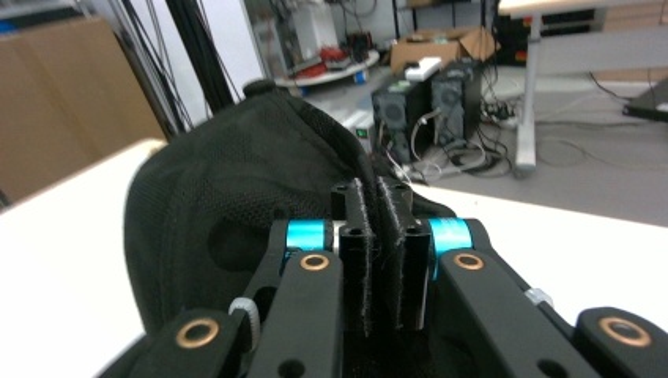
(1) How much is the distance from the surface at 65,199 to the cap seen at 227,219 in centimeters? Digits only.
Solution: 52.6
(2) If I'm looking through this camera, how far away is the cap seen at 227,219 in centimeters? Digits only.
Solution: 12.3
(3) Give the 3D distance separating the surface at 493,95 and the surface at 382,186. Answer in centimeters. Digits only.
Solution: 226.3
